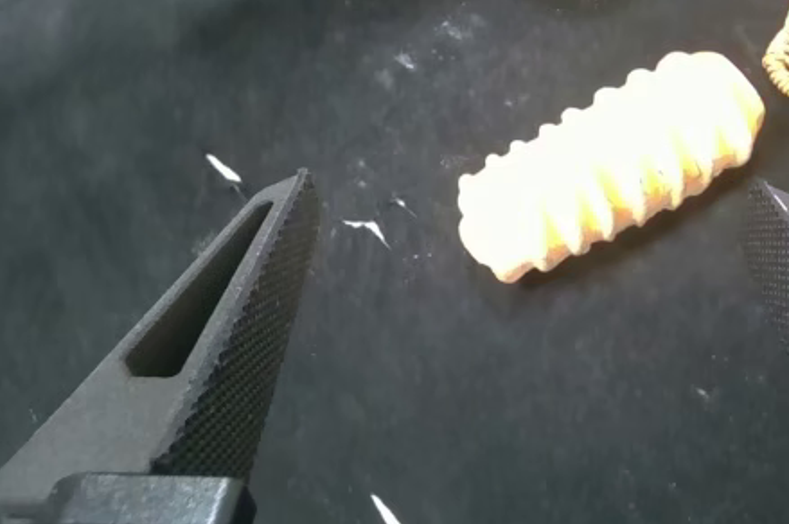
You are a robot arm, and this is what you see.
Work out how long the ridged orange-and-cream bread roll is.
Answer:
about 145 millimetres
